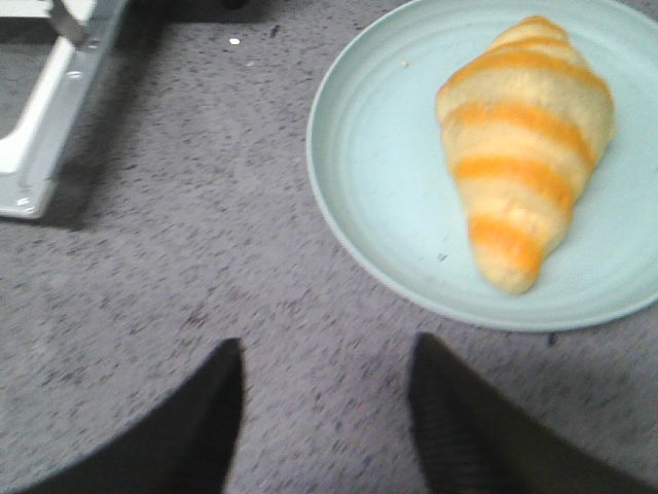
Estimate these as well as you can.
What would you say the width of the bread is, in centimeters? That'd be about 7.7 centimeters.
